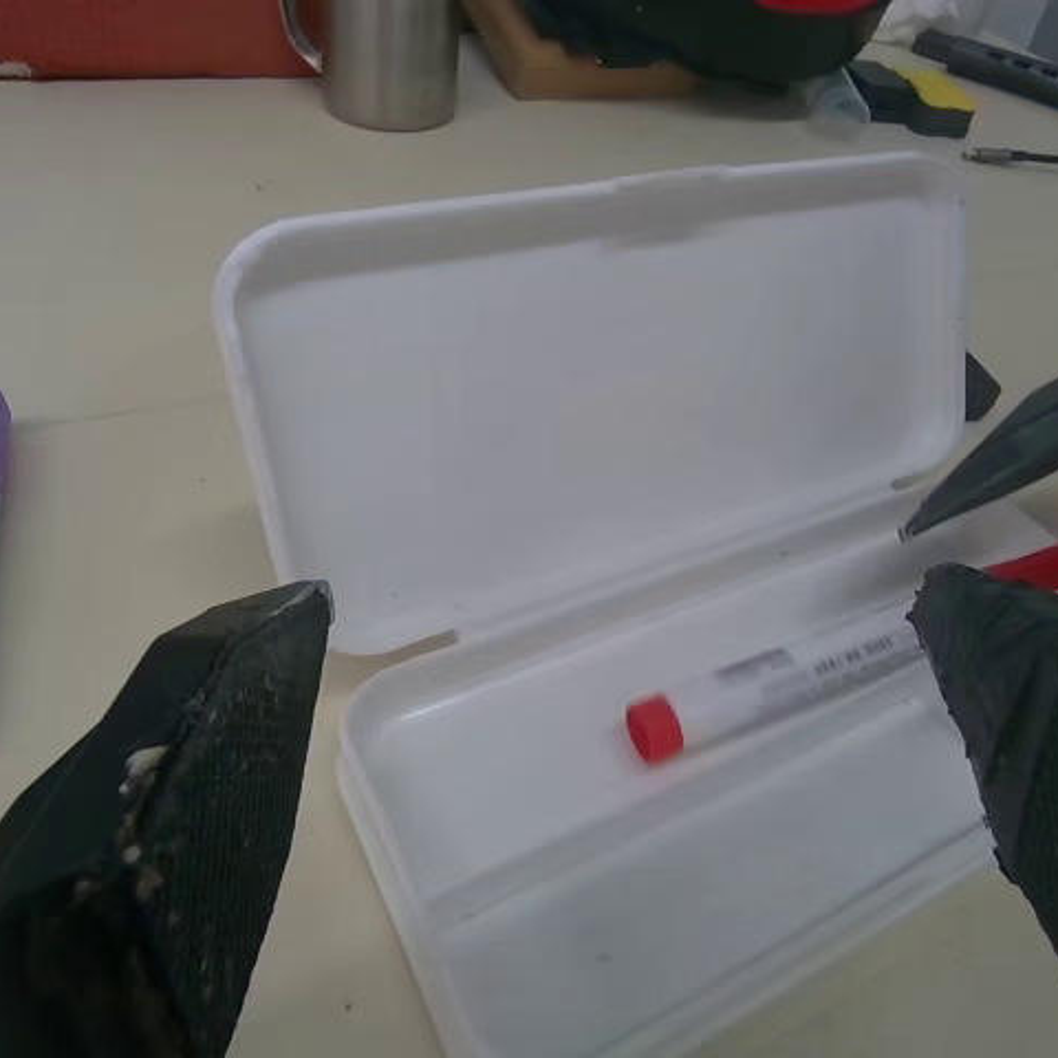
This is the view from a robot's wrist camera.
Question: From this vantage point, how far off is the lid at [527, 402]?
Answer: Estimated at 201 millimetres.

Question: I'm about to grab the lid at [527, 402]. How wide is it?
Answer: About 99 millimetres, judging by the image.

